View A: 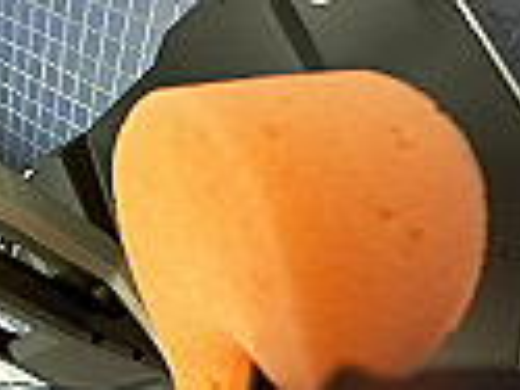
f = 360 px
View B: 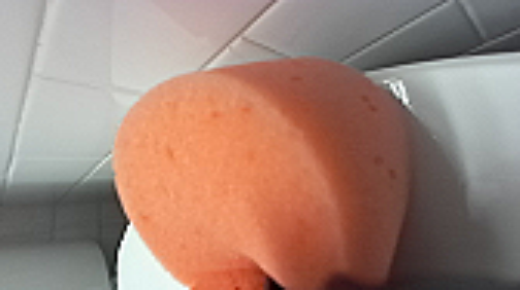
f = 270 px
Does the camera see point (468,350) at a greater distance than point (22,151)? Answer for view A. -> No
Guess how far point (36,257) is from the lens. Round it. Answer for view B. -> 15 in or so.
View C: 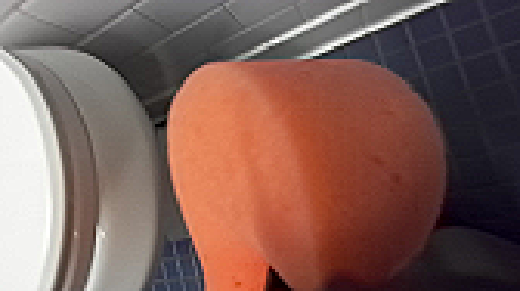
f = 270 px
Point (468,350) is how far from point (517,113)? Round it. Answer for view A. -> It comes to 6 in.
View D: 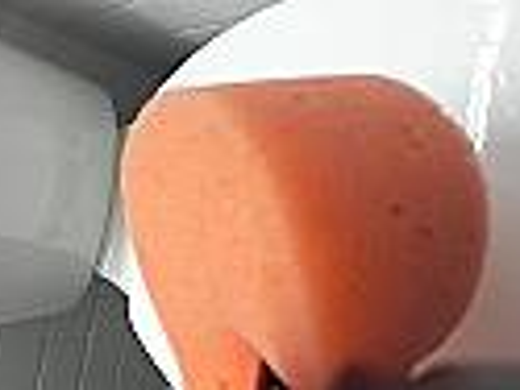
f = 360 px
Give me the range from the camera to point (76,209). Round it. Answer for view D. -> It's about 19 in away.
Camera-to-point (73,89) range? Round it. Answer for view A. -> I'd say 29 in.
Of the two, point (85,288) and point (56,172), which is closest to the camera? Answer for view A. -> Point (85,288) sits closer.
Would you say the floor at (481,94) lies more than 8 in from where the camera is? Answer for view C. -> Yes
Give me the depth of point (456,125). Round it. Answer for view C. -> It's 17 in away.
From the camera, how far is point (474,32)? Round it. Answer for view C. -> About 17 in.
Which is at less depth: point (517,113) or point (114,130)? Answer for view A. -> Going with point (517,113).
